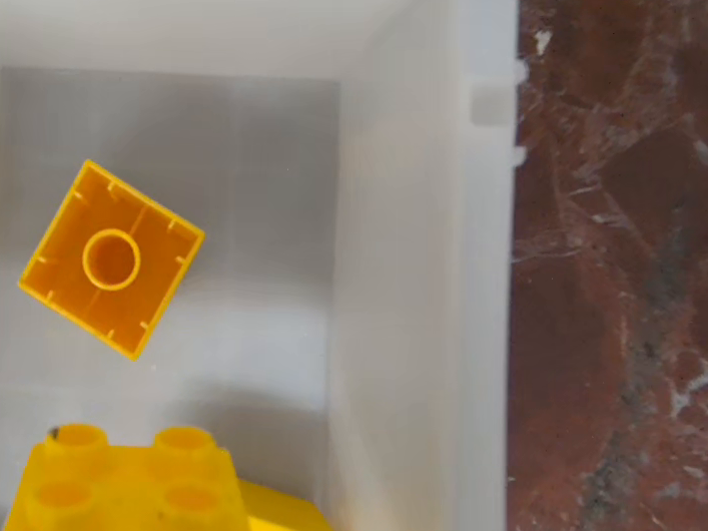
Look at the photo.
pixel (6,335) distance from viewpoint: 7 inches
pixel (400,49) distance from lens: 6 inches
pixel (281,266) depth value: 8 inches
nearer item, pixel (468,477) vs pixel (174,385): pixel (468,477)
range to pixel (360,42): 7 inches
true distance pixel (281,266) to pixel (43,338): 3 inches
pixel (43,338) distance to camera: 7 inches
